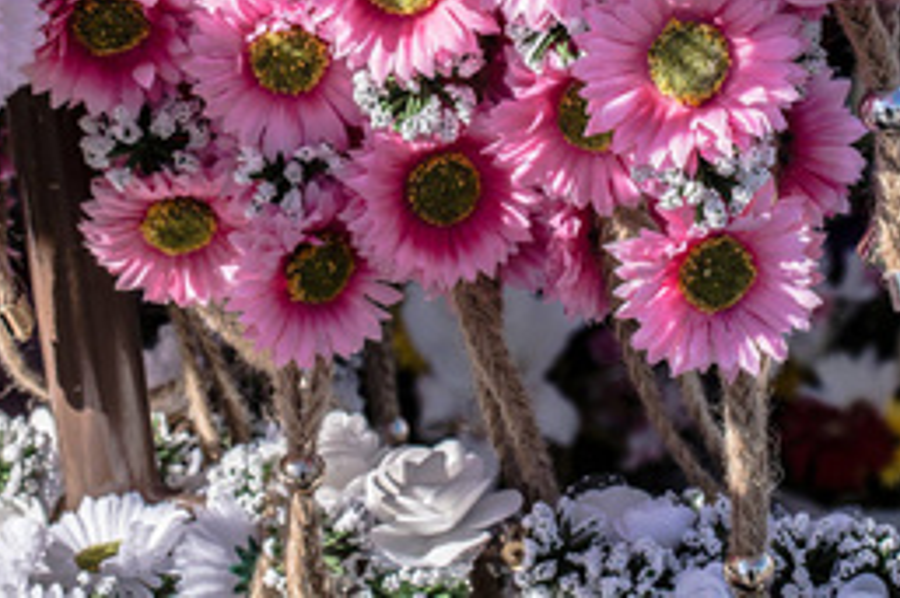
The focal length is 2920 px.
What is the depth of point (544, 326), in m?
0.982
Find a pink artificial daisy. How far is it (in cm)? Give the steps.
Position in the image: (688, 68)
Edge pixels: (583, 92), (803, 47)
Apparent size = √((803 - 583)² + (92 - 47)²) = 225 px
True size ≈ 5.4 cm
Distance from the camera = focal length × true size / apparent size = 2920 × 5.4 / 225 = 70.1 cm
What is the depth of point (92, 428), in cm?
82.7
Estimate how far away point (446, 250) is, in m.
0.750
